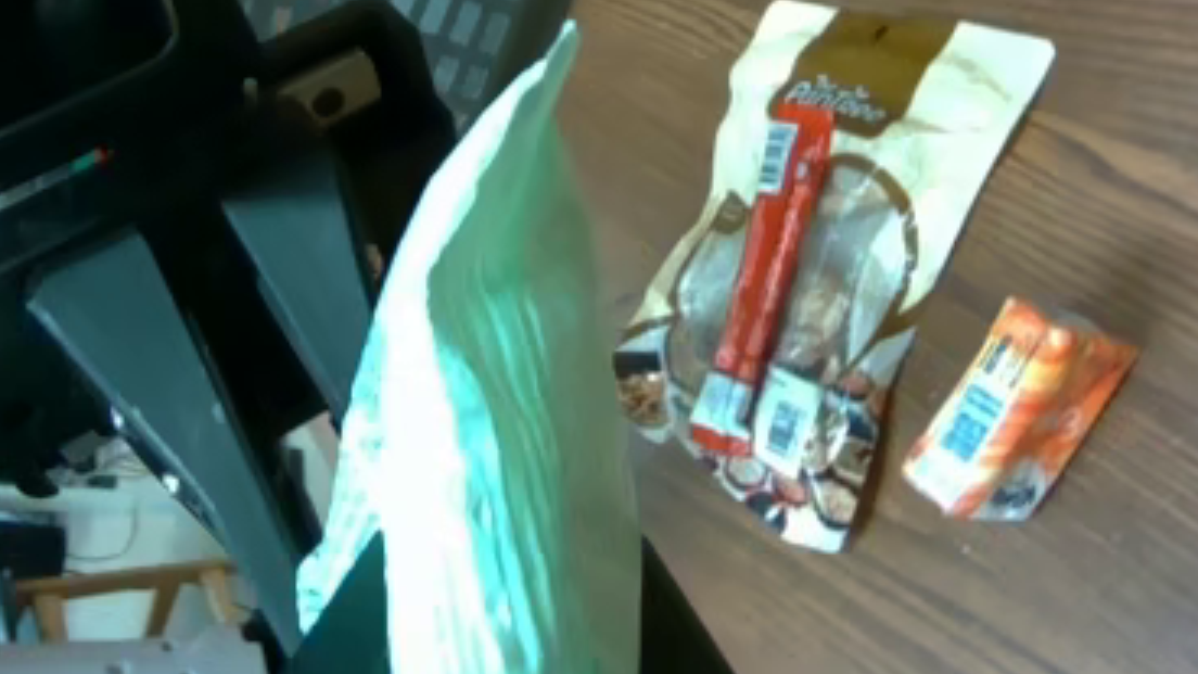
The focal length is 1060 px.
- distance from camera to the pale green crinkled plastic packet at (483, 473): 7.2 cm
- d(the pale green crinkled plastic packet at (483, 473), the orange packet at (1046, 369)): 31.7 cm
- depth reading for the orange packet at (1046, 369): 33.7 cm
